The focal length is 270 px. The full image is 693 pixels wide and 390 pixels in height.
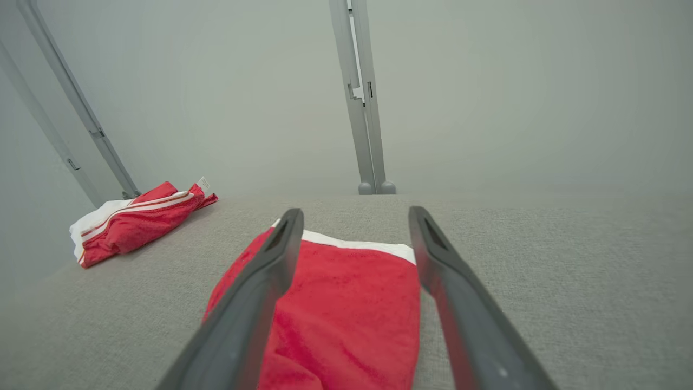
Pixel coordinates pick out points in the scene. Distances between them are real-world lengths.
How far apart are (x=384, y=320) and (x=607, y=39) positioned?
2.075 feet

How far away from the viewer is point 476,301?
6.8cm

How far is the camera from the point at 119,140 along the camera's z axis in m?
0.98

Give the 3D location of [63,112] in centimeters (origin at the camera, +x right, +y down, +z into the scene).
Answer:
(-93.2, -26.9, 83.1)

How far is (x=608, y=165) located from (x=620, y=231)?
1.336ft

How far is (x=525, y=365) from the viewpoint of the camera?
0.05 metres

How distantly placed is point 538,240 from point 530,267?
4.6 centimetres

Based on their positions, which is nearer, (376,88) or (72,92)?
(376,88)

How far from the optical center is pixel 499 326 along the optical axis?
6.1 centimetres

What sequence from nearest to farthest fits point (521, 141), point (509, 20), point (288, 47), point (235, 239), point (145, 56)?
point (235, 239), point (509, 20), point (521, 141), point (288, 47), point (145, 56)

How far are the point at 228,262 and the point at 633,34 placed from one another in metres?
0.76

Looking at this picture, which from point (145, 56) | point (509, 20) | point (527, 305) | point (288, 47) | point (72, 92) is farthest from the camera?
point (72, 92)

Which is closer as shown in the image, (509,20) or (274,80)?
(509,20)

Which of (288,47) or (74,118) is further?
(74,118)

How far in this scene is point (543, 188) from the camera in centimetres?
61.0

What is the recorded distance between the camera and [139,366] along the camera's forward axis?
0.23 meters

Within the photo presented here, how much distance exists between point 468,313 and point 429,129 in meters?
0.61

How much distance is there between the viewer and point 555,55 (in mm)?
489

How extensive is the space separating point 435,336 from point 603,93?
59.9cm

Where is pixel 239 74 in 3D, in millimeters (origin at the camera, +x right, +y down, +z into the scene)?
(-286, -320, 710)

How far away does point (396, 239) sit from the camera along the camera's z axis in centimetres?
30.7

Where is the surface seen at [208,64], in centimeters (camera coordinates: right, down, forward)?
(-37.9, -35.6, 72.3)

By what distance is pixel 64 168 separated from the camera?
2.382 ft
